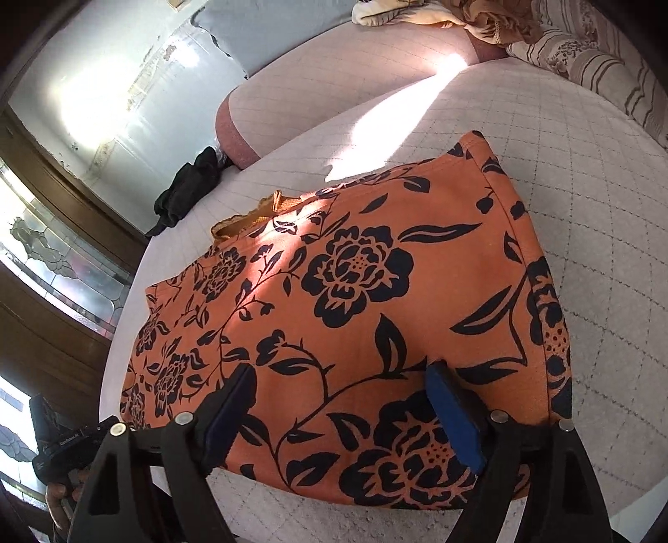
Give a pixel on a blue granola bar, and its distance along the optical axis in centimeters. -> This photo doesn't show any blue granola bar.
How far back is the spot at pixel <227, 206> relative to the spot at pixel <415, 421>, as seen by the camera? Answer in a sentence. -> From the viewpoint, the spot at pixel <227, 206> is farther than the spot at pixel <415, 421> by approximately 37.5 centimeters.
